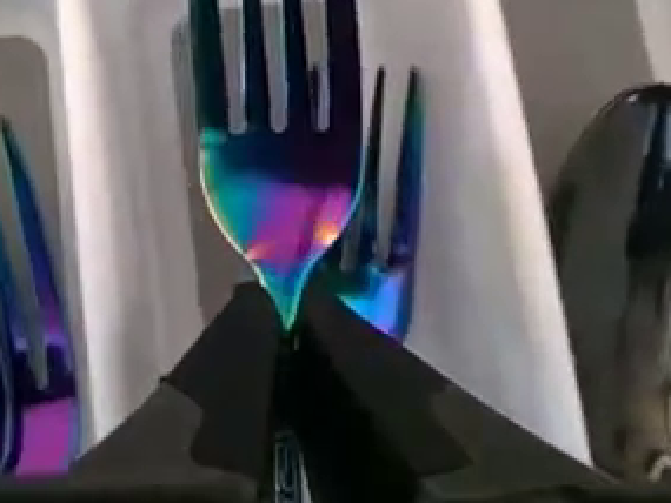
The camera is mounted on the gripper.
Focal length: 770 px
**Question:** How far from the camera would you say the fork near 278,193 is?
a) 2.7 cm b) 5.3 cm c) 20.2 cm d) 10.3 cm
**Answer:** d) 10.3 cm

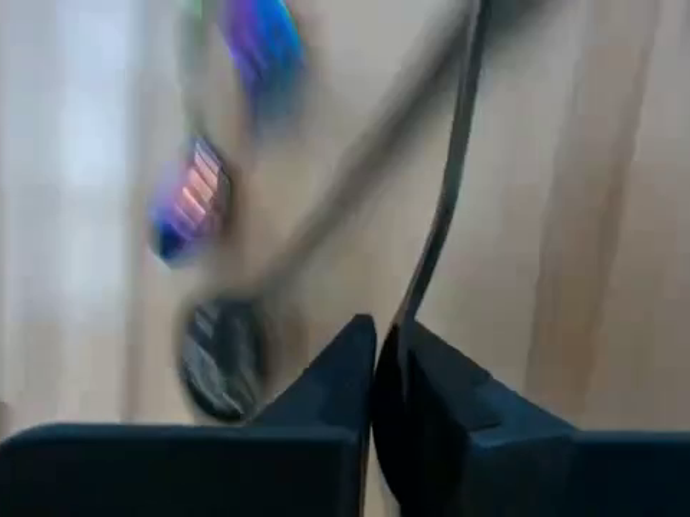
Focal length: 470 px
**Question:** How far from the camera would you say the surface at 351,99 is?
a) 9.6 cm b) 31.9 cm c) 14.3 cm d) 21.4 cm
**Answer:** c) 14.3 cm

